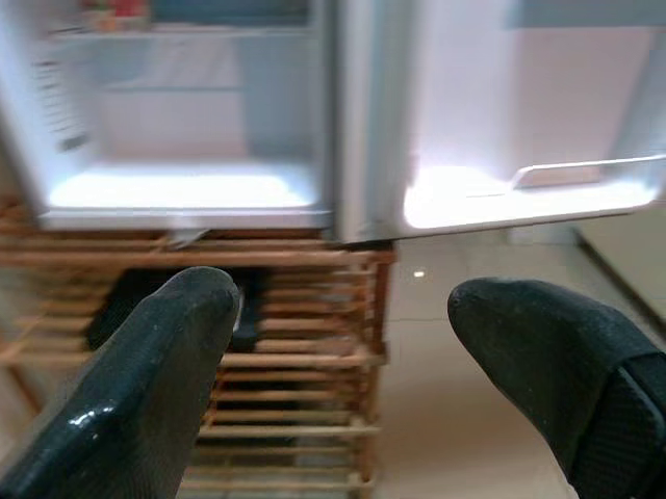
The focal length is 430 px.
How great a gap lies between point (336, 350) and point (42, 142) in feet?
1.515

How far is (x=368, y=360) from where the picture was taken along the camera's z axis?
2.029ft

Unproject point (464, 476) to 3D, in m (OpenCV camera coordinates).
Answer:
(0.256, 0.463, 0.866)

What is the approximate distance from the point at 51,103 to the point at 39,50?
58 mm

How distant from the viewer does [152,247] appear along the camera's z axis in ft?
1.742

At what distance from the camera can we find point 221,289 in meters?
0.090

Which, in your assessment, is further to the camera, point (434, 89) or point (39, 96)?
point (39, 96)

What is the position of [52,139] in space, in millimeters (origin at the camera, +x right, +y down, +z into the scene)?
(-348, -134, 512)

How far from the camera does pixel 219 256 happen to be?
1.677 ft

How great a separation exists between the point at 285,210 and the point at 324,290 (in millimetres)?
221

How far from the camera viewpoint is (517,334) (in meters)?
0.081

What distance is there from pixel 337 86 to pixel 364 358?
37.4 centimetres

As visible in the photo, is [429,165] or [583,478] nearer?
[583,478]

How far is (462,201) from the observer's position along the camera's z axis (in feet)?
1.393

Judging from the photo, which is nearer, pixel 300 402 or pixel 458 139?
pixel 458 139

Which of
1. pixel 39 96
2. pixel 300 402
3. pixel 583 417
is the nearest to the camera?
pixel 583 417

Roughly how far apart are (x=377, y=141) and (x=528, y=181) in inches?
6.50

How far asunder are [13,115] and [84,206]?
12.4cm

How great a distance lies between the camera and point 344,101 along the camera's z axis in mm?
414

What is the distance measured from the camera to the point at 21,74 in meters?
0.467

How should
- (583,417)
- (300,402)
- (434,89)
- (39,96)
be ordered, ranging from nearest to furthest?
(583,417), (434,89), (39,96), (300,402)

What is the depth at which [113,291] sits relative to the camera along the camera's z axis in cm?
67.1

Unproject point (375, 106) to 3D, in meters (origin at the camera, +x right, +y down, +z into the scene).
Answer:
(0.034, -0.135, 0.399)
